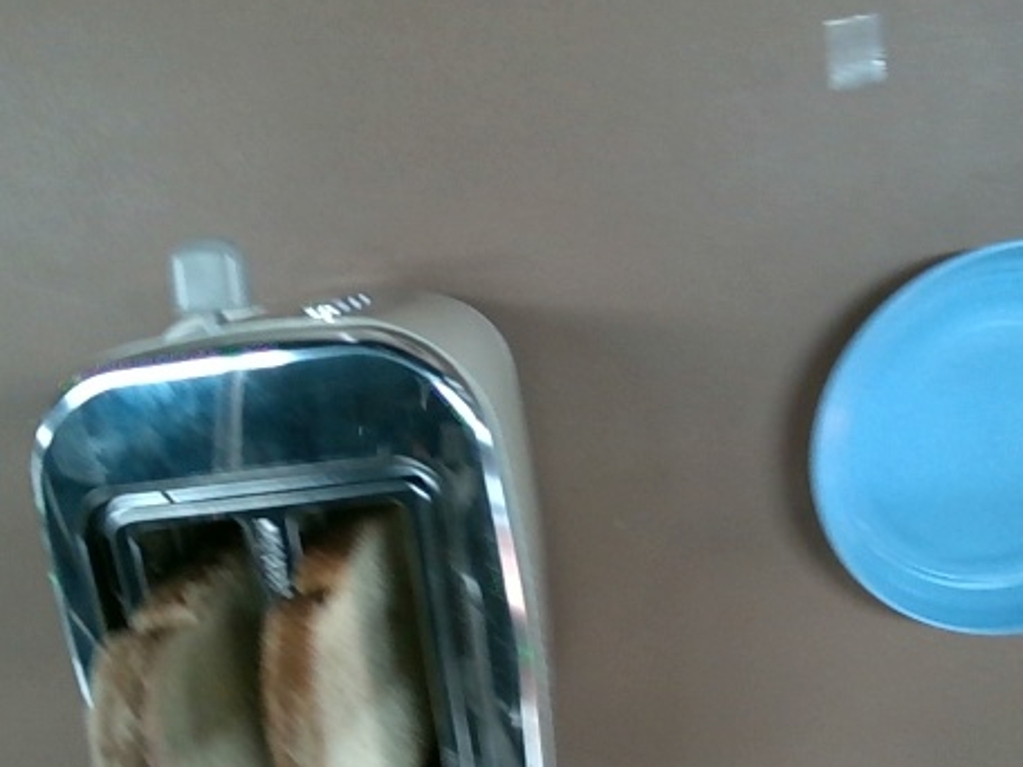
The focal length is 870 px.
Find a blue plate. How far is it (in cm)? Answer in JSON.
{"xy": [1019, 429], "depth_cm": 43.5}
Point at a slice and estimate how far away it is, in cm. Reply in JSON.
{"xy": [346, 682], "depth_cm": 26.4}
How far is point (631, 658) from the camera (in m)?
0.482
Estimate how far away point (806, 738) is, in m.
0.493
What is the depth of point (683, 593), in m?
0.471
